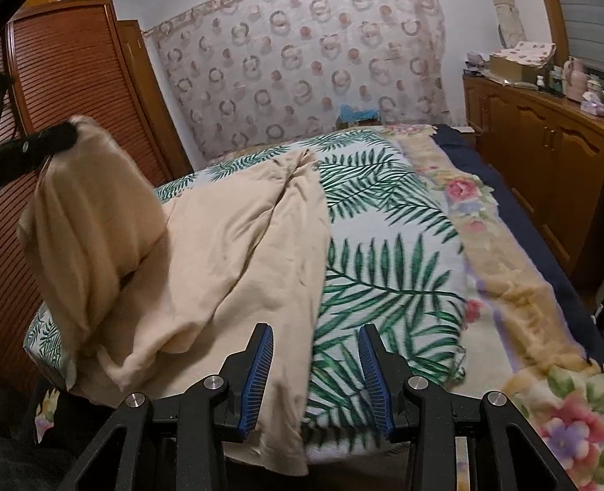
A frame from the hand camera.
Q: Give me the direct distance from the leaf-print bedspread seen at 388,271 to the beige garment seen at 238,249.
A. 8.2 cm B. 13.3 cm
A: B
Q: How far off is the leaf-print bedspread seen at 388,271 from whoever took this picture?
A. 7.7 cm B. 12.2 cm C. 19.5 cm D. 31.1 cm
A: C
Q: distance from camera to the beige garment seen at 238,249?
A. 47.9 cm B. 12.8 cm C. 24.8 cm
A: C
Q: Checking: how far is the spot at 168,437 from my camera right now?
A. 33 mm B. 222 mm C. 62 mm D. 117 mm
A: C
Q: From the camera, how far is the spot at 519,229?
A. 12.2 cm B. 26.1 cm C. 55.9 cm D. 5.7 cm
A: C
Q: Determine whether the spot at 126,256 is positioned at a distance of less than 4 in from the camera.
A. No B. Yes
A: A
